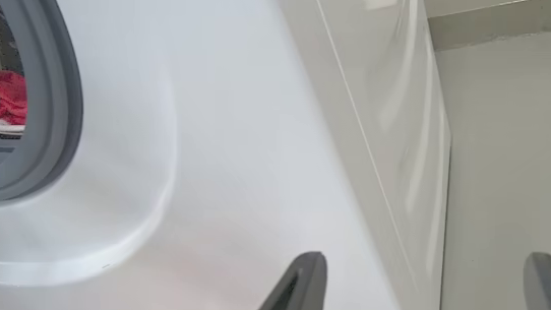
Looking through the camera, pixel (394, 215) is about 390 mm away.
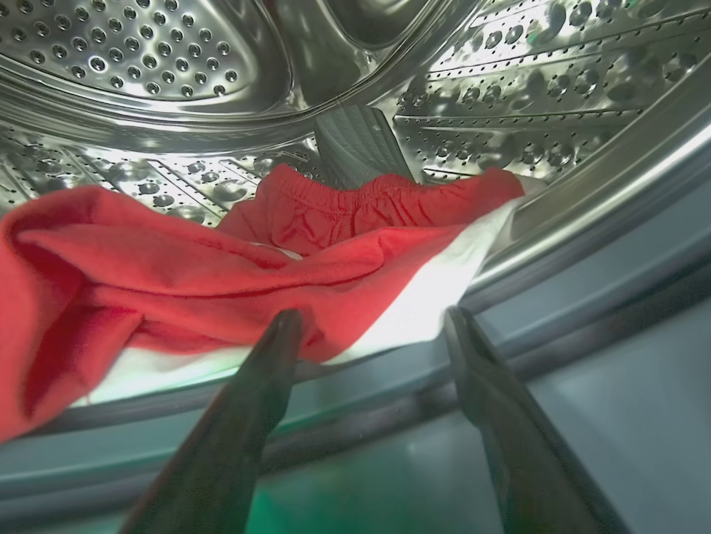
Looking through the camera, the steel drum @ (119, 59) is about 248 mm away.
